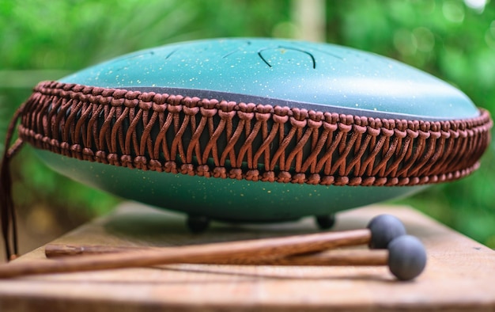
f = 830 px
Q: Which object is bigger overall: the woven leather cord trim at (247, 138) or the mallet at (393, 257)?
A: For the woven leather cord trim at (247, 138) versus the mallet at (393, 257), the larger object is the woven leather cord trim.
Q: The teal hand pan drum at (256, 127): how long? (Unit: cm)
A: End to end, the teal hand pan drum at (256, 127) spans about 31.8 cm.
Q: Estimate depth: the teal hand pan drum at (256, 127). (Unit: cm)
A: The estimated depth of the teal hand pan drum at (256, 127) from the camera is 52.9 cm.
